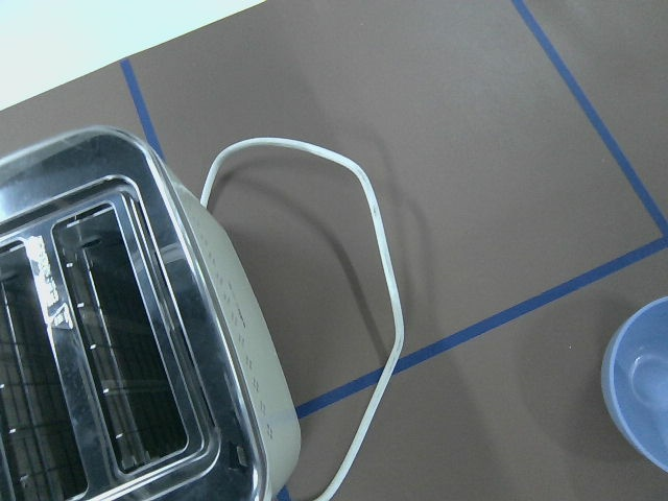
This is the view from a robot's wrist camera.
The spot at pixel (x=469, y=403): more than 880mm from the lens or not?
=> nope
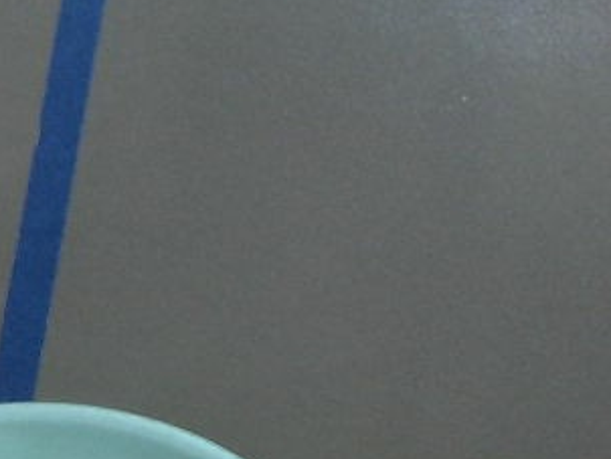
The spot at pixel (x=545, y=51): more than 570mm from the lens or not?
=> nope
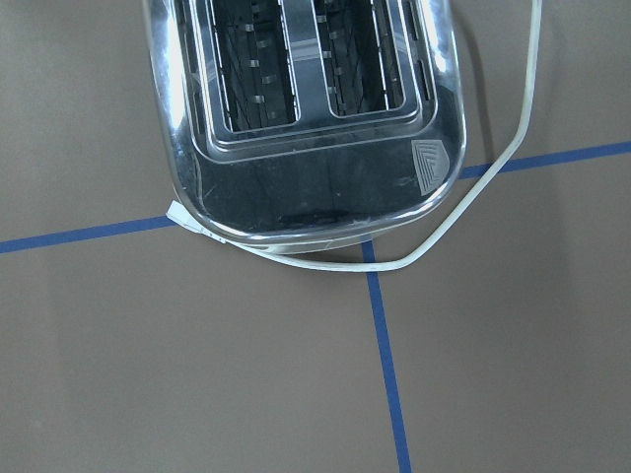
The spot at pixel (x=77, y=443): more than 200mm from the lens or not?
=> yep
